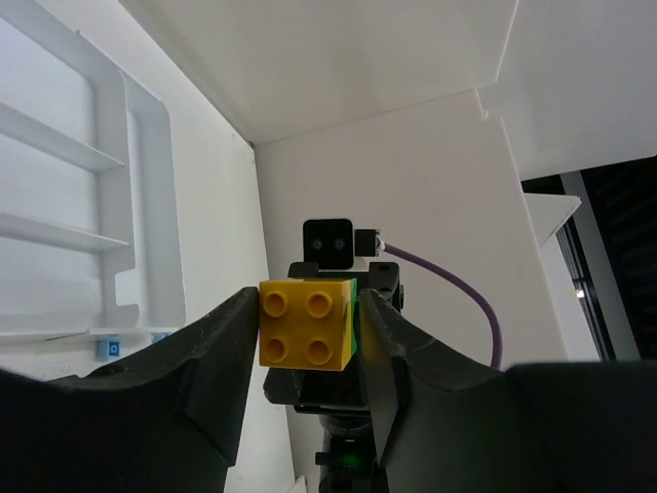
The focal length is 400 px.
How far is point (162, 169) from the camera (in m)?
0.456
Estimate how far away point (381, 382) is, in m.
0.092
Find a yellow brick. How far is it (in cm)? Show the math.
Position in the image: (306, 317)
Opposite edges: (306, 280), (306, 369)
Span in the image = 369 − 280 = 89 px
True span ≈ 3.2 cm
Distance from the camera = focal length × true span ÷ span in the image = 400 × 3.2 ÷ 89 = 14.4 cm
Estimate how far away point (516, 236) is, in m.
0.793
